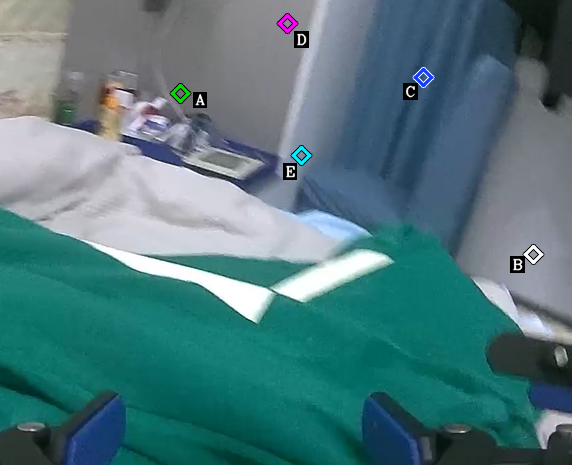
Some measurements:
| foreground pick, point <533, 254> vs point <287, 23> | point <287, 23> |
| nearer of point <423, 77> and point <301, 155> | point <301, 155> |
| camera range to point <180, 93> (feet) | 4.5 |
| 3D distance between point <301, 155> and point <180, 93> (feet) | 1.4 |
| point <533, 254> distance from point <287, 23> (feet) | 4.8 |
